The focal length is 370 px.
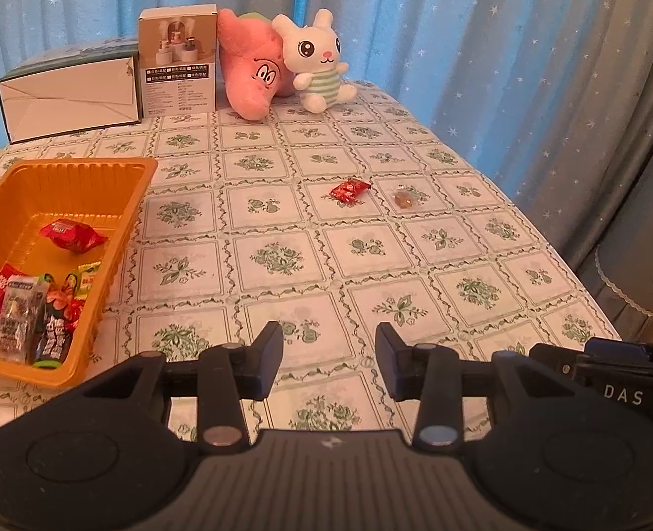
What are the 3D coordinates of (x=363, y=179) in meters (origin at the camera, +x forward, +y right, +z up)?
(0.490, 0.051, 0.117)

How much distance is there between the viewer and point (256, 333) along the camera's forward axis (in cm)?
31.1

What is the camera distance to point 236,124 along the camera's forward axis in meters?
0.557

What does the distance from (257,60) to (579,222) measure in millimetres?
1196

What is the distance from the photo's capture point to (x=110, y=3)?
2.010 feet

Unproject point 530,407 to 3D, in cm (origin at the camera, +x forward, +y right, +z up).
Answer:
(6.4, 4.2, -3.0)

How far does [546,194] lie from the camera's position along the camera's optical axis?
109.2 cm

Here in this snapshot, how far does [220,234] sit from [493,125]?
894 millimetres

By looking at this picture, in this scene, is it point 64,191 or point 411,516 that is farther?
point 64,191

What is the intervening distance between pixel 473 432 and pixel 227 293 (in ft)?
0.815

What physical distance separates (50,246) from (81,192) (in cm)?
7.4

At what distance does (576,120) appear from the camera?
90.1cm

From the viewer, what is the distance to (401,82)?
34.01 inches

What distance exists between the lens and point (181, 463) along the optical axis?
0.173ft

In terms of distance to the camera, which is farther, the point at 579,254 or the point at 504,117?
the point at 579,254

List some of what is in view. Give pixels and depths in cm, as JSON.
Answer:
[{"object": "white flat box", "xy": [69, 101], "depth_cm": 45.5}, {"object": "upright product box", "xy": [177, 61], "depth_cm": 50.2}, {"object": "red wrapped candy", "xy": [350, 191], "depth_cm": 45.1}, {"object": "brown sweet", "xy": [405, 198], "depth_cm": 46.2}, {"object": "white rabbit plush", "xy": [316, 61], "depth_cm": 55.5}, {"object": "orange tray", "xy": [138, 195], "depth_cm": 31.7}]

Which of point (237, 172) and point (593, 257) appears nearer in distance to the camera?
point (237, 172)

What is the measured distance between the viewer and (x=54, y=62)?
16.56 inches
